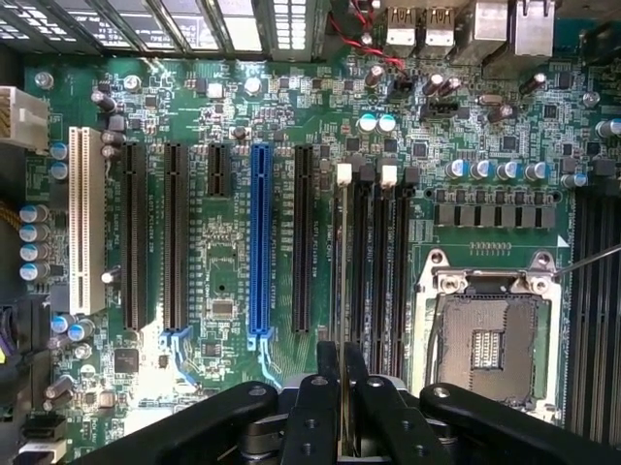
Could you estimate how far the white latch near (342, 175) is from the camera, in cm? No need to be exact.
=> ~17 centimeters.
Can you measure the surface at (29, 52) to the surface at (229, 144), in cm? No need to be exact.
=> ~10 centimeters.
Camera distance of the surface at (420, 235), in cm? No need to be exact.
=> ~19 centimeters.
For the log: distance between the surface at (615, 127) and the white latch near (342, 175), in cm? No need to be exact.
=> ~14 centimeters.
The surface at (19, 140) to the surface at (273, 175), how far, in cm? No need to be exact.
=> ~11 centimeters.
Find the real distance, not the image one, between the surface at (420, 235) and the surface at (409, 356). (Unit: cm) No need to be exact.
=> ~6 centimeters.
